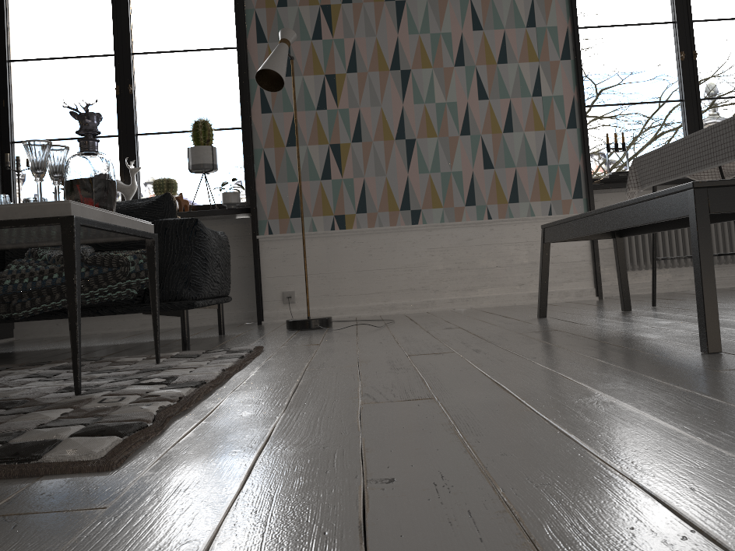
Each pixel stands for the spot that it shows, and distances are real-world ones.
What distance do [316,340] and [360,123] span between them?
83.3 inches

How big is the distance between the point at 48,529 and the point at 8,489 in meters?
0.23

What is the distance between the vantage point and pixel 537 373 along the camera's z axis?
168 centimetres

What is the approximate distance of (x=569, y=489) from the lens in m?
0.81

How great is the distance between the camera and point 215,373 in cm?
193

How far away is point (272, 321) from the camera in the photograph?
4658 millimetres

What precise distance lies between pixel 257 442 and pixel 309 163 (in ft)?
12.1

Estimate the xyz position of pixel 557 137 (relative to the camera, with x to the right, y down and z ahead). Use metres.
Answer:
(1.32, -0.96, 4.72)

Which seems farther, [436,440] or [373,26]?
[373,26]

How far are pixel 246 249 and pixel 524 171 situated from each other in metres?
2.04

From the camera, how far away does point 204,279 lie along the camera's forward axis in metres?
3.14

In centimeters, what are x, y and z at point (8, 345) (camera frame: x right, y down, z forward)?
(-220, 43, 429)

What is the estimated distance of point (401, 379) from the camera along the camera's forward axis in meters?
1.74

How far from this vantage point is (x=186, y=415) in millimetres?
1469

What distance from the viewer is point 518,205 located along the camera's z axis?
4.72 metres

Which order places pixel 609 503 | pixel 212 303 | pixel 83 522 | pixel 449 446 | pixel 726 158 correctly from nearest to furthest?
pixel 609 503, pixel 83 522, pixel 449 446, pixel 726 158, pixel 212 303

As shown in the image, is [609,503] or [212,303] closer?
[609,503]

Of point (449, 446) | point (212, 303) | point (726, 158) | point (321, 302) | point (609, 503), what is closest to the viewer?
point (609, 503)

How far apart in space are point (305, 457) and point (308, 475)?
97 millimetres

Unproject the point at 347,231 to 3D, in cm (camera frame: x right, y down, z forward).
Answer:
(-13, -30, 467)

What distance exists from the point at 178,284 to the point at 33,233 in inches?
41.2

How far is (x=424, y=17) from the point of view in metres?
4.71

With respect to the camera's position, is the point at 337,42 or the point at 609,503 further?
the point at 337,42
